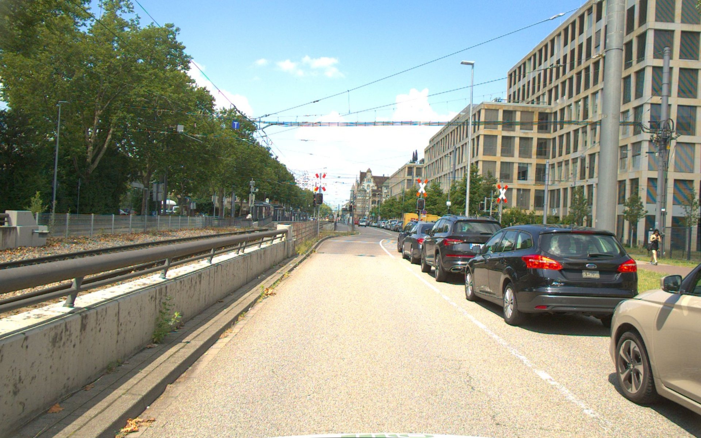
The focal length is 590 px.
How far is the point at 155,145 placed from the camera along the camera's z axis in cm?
5986

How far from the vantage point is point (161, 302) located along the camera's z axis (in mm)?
6440

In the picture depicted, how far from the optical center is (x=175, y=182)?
75.9 meters

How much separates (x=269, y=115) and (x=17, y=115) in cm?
1792

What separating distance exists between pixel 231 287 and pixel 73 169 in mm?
44487

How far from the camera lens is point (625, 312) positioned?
5.42 meters

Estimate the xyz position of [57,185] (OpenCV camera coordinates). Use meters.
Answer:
(-21.85, -2.12, 43.17)

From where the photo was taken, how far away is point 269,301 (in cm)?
1044

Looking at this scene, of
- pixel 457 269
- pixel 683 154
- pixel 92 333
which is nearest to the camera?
pixel 92 333

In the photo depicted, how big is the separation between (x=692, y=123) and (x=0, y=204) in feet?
208

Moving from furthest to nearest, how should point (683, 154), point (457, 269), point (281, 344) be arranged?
point (683, 154) → point (457, 269) → point (281, 344)

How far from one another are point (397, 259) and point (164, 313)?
16.9 metres

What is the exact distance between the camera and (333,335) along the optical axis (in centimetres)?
750

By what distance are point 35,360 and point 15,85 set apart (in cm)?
4547

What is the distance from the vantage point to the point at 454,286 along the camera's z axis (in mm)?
13840

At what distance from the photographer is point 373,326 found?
27.0ft

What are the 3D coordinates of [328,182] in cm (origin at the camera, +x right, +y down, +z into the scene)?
(-201, -231, 4330)

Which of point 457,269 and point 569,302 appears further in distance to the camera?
point 457,269

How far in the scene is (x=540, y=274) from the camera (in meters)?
8.29

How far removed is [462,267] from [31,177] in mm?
34958

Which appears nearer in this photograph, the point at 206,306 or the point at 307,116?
the point at 206,306

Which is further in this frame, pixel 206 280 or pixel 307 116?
pixel 307 116

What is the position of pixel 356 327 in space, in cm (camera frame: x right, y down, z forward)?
(0, 149, 822)
